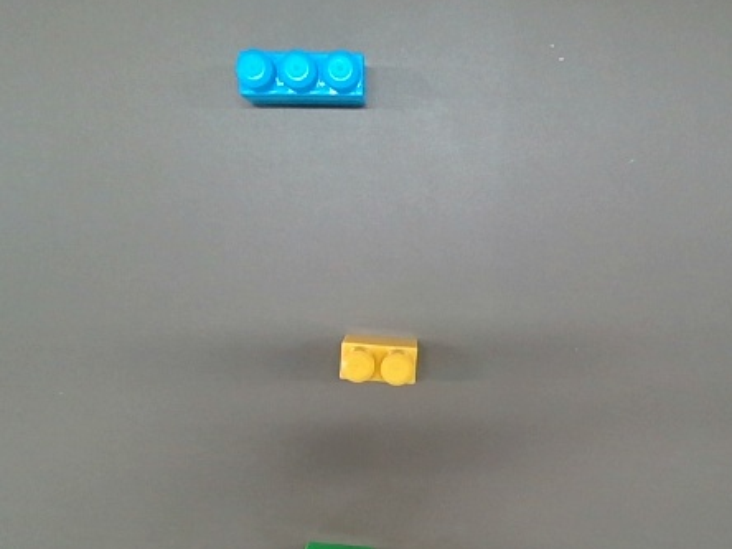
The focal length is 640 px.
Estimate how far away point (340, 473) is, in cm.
58.3
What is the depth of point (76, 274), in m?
0.541
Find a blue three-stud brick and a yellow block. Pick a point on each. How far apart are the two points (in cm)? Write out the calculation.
Blue three-stud brick: pixel (297, 78), depth ≈ 47.5 cm
Yellow block: pixel (366, 358), depth ≈ 51.9 cm
Difference across the image ≈ 21.6 cm
Depth difference = 51.9 - 47.5 = 4.4 cm
Straight-line distance = √(difference across the image² + depth difference²) = √(21.6² + 4.4²) = 22.0 cm
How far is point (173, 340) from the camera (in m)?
0.555
